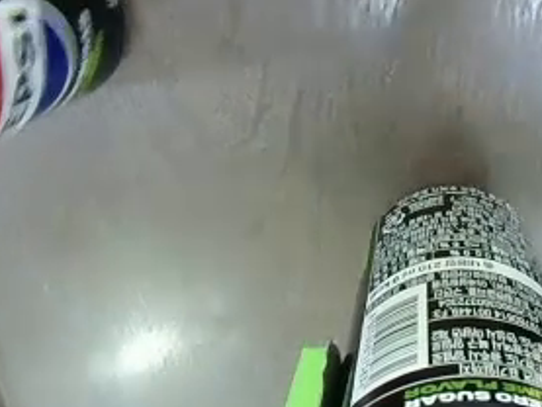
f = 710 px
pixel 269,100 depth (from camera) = 22 cm
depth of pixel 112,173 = 25 cm
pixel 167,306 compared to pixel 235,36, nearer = Pixel 235,36
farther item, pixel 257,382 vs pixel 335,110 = Pixel 257,382
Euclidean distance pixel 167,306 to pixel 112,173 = 6 cm
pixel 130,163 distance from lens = 24 cm
